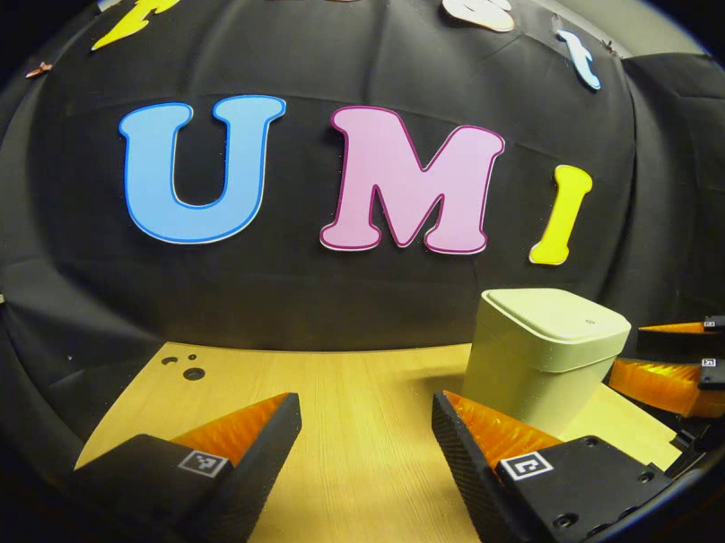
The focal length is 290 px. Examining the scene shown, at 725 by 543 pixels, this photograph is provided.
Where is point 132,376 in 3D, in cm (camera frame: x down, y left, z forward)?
(28.5, 54.7, 47.2)

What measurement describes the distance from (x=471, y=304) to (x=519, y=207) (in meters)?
0.28

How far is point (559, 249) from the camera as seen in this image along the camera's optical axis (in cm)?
61.0

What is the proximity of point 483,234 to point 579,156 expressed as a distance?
0.40 m

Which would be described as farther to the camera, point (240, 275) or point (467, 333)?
point (467, 333)

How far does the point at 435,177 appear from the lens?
50.8cm

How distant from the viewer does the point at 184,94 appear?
34.3 cm

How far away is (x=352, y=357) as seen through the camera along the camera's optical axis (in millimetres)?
679

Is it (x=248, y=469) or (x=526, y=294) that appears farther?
(x=526, y=294)

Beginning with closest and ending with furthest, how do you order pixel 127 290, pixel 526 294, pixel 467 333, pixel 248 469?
pixel 248 469
pixel 526 294
pixel 127 290
pixel 467 333

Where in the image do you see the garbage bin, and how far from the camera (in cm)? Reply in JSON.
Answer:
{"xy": [541, 357], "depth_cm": 27.0}

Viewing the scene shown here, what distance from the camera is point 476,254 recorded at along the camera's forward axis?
0.58m

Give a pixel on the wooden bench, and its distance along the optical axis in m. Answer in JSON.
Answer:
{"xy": [363, 476], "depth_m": 0.335}

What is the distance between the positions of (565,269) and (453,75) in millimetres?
613

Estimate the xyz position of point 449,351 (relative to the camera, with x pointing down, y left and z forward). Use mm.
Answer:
(243, -230, 711)

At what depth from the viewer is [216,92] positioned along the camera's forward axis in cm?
36.0

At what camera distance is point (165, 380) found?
1.616ft

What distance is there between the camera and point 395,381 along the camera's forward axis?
59.1 centimetres

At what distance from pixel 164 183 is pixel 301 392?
53.3 centimetres
